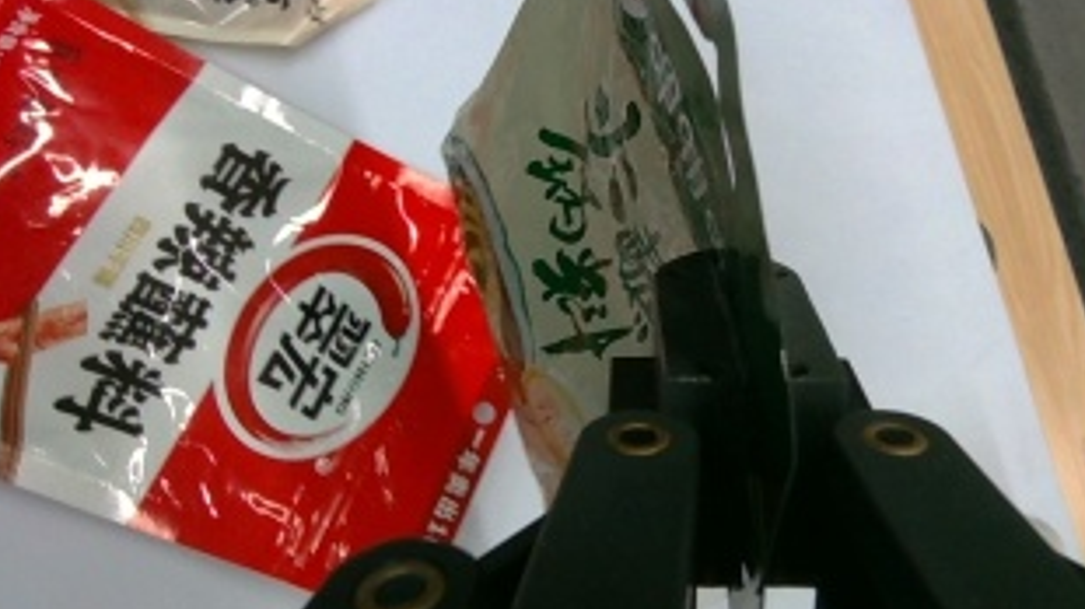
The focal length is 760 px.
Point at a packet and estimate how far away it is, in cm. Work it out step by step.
Location: (208, 362)
Edge pixels: (110, 516), (282, 103)
Apparent size = √((282 − 110)² + (516 − 103)²) = 447 px
Physical size ≈ 15.6 cm
Depth = focal length × physical size / apparent size = 760 × 15.6 / 447 = 26.5 cm
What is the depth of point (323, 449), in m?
0.274
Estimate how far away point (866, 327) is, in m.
0.391
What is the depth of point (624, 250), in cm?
14.2
